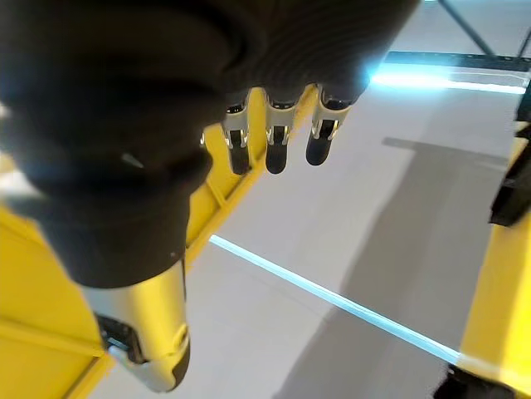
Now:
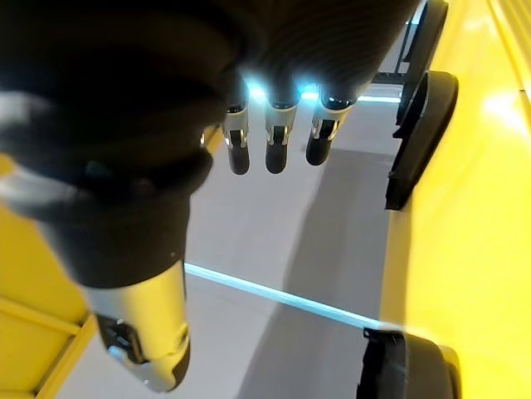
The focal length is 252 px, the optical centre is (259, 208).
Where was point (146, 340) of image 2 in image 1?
on the gripper
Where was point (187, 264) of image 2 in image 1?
[245, 249]
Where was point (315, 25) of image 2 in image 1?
on the gripper
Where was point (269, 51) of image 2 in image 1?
on the gripper
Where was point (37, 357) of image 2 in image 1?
hidden
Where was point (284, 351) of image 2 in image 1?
[334, 358]
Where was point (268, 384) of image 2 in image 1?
[313, 387]
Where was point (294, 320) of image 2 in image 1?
[350, 329]
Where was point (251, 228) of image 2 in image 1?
[314, 222]
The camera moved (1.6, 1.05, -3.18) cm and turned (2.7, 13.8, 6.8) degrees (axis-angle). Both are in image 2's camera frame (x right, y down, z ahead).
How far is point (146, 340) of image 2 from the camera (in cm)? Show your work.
Match in image 1: it moves with the camera, so can't triangulate
Estimated depth ≈ 7.4 cm
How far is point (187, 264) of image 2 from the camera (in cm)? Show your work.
Match in image 1: (245, 249)
Lens distortion: small
With the camera's turn undone = (245, 249) rotated by (-2.7, -13.8, -6.8) degrees = (188, 268)
Shift in y = 268 − 264 = 4 px, too small to triangulate
Estimated depth ≈ 103.0 cm
